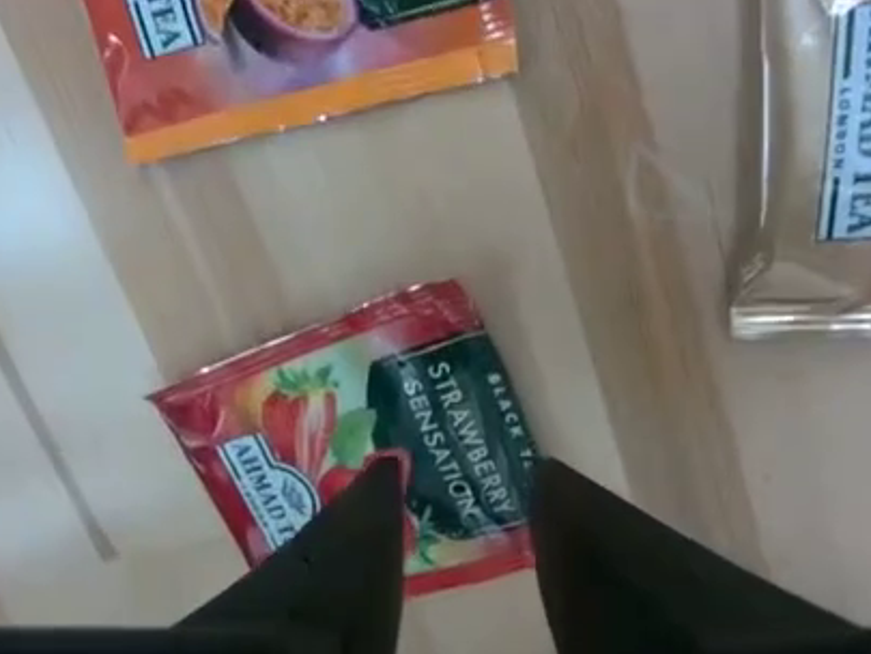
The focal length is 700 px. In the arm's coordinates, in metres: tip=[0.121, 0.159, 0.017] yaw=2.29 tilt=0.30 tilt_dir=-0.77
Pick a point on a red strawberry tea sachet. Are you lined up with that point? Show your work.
Red strawberry tea sachet: pixel (381, 386)
Where the gripper would land: (498, 403)
Gap right in the image ≈ -0.024 m
Gap up in the image ≈ 0.001 m
Image right, in the arm's axes = (cos(yaw), sin(yaw)) = (cos(2.29), sin(2.29)) = (-0.659, 0.752)
Image up, in the arm's axes = (-sin(yaw), cos(yaw)) = (-0.752, -0.659)
Move = gap right × image right + gap up × image up = -0.024 × (-0.659, 0.752) + 0.001 × (-0.752, -0.659) = (0.015, -0.019) m
New position = tip + move = (0.121, 0.159) + (0.015, -0.019) = (0.136, 0.140) m
Distance to move = √(0.015² + (-0.019)²) = 0.024 m
Lined up (within 0.02 m)? 0.024 ≥ 0.02, so no
